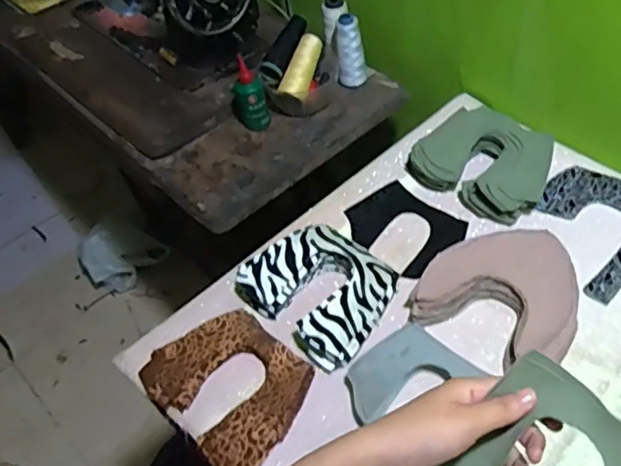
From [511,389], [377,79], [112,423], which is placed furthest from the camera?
[112,423]

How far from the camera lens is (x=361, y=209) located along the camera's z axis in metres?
0.783

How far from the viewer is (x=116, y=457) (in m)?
1.340

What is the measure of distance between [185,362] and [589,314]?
447 mm

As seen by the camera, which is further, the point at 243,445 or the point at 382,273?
the point at 382,273

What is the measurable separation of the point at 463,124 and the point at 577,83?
6.17 inches

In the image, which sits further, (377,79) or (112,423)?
(112,423)

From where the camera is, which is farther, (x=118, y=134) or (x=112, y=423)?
(x=112, y=423)

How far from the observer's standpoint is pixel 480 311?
2.138 feet

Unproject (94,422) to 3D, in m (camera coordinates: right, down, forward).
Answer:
(-0.492, 0.441, 1.470)

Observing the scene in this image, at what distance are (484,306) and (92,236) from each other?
3.927 ft

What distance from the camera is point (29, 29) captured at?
1.137 metres

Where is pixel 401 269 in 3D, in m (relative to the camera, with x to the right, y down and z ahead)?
(0.114, 0.045, 0.717)

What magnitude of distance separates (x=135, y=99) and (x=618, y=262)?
29.83 inches

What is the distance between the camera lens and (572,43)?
701mm

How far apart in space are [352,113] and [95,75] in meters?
0.453

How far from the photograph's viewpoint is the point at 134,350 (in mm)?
694

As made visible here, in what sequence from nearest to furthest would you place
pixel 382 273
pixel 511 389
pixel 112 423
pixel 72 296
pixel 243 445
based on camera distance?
pixel 511 389 → pixel 243 445 → pixel 382 273 → pixel 112 423 → pixel 72 296

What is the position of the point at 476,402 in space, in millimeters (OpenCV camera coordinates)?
(108, 109, 369)

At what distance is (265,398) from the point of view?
2.063 feet

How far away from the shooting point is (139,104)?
3.184ft

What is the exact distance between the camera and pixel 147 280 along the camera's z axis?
5.407 feet

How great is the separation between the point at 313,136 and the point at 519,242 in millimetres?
368
